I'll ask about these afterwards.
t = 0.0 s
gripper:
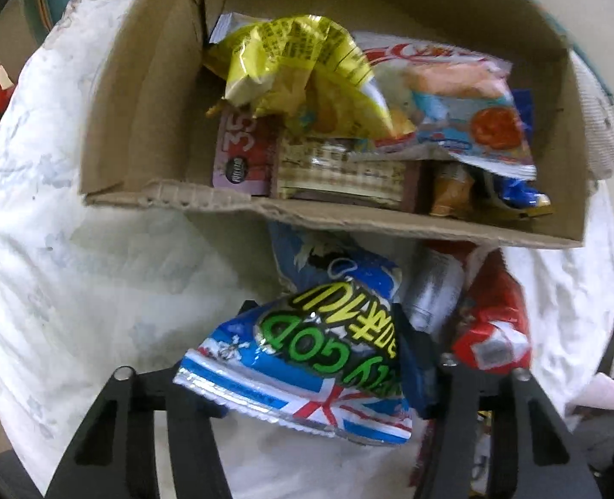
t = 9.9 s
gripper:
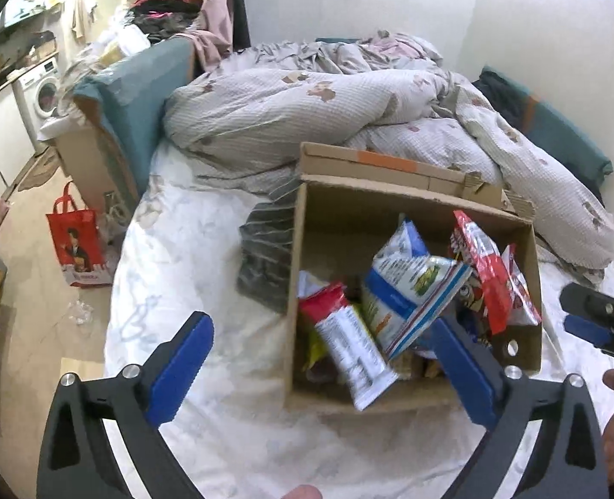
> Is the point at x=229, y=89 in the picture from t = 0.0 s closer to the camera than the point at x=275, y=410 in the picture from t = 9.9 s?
yes
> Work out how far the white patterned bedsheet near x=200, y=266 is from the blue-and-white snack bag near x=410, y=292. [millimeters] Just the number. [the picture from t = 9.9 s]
261
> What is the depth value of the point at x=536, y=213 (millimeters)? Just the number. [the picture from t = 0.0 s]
142
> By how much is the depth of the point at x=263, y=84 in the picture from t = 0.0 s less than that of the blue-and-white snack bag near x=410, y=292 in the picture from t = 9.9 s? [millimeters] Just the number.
120
